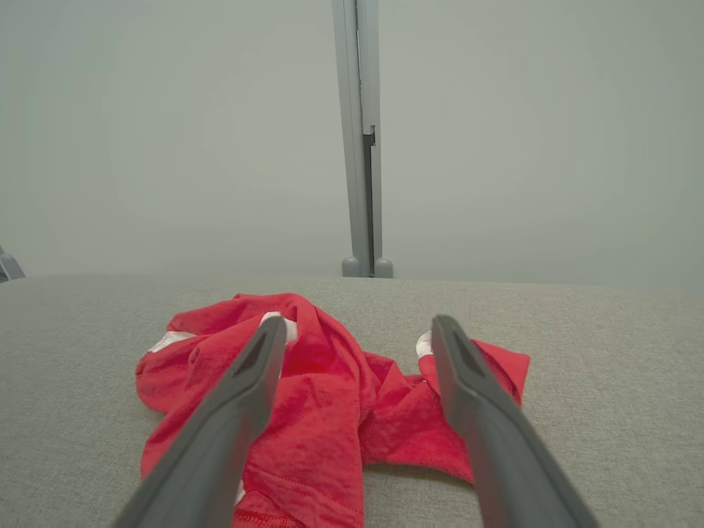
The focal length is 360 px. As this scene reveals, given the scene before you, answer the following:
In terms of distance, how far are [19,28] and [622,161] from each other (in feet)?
3.740

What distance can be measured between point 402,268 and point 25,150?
898 mm

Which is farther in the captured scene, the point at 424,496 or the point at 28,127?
the point at 28,127

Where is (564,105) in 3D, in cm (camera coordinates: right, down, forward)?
(34.5, -25.7, 59.9)

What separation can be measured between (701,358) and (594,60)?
48.0 cm

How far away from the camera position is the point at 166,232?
85.8cm

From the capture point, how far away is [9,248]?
0.971 m

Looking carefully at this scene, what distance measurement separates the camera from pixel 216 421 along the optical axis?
6.9 cm

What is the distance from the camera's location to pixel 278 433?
200 mm

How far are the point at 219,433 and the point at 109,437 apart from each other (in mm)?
258

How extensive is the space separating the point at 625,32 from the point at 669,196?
282 millimetres

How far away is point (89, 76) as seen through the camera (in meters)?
0.720

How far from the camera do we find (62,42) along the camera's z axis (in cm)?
69.7

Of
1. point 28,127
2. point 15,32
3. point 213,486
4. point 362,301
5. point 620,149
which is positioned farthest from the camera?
point 28,127

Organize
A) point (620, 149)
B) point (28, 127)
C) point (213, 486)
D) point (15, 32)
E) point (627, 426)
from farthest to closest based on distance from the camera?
point (28, 127)
point (15, 32)
point (620, 149)
point (627, 426)
point (213, 486)

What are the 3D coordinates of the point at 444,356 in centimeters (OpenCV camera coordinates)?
(2.4, 2.4, 9.0)

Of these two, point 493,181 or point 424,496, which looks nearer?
point 424,496

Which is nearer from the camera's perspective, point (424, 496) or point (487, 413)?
point (487, 413)

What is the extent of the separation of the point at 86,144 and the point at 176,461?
0.953 meters

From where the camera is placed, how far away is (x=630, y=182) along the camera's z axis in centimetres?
62.9

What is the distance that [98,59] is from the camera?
0.701 m

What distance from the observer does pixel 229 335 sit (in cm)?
21.4

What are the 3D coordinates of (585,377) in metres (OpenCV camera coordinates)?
(0.190, 0.092, 0.284)
